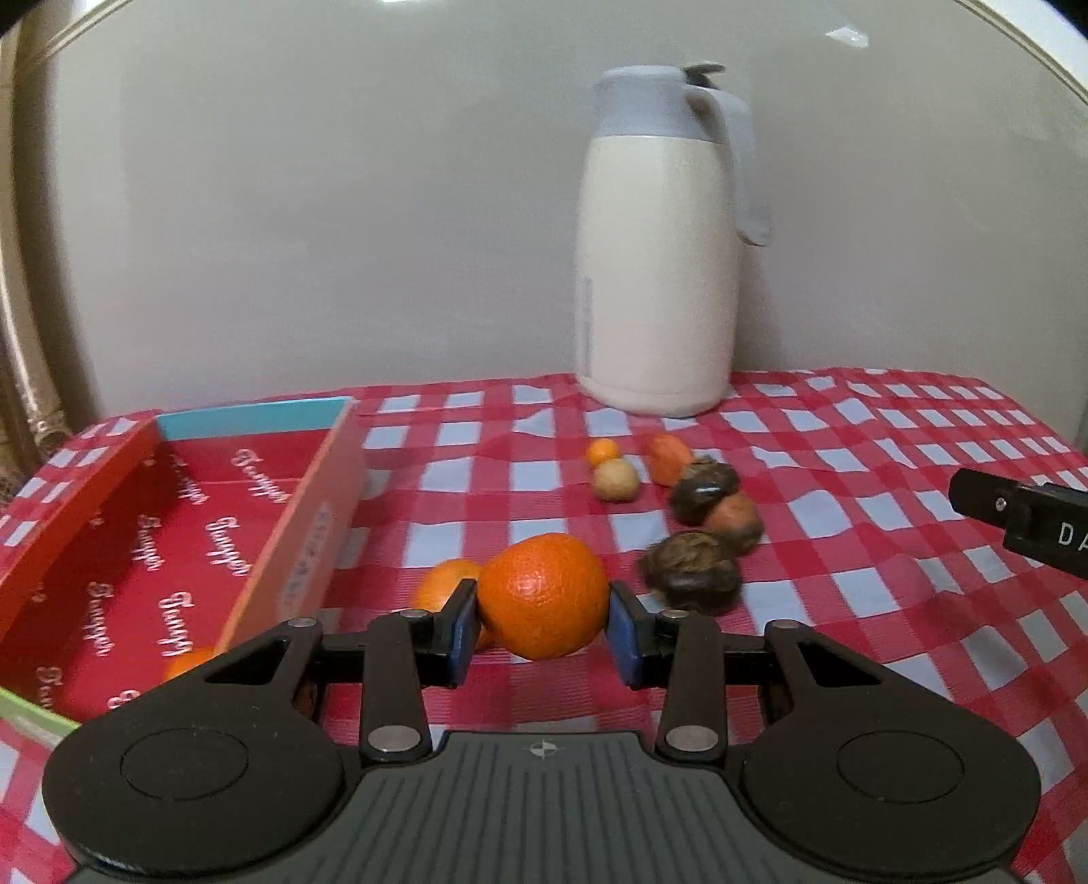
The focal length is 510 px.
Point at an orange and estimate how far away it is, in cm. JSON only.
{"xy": [542, 596], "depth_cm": 12.7}
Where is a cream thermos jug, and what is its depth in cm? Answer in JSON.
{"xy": [657, 273], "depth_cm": 32.5}
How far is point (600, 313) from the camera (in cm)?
36.0
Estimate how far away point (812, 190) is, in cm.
41.4
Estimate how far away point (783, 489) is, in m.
0.30
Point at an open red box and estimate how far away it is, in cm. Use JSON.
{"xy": [205, 545], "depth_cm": 26.1}
